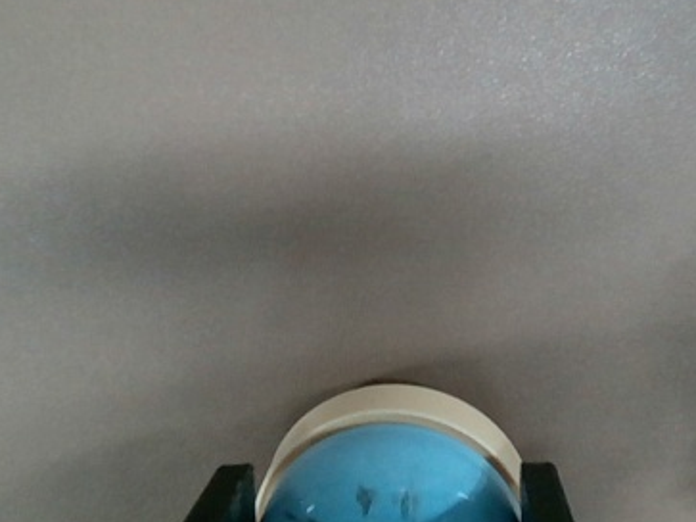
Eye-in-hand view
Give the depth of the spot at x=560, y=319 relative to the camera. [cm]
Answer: About 17.4 cm.
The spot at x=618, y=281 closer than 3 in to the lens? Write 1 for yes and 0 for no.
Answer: 0
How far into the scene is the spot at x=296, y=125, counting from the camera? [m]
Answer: About 0.174 m.
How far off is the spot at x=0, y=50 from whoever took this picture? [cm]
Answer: About 17.8 cm.
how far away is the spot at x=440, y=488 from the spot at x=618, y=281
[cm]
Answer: About 6.7 cm.
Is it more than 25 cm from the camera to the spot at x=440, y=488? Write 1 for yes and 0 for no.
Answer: 0
